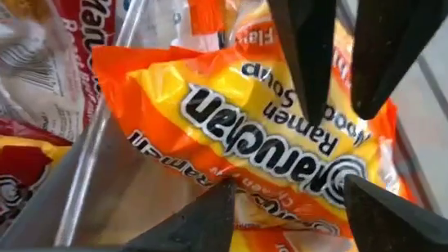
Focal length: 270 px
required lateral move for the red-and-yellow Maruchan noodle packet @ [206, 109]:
left
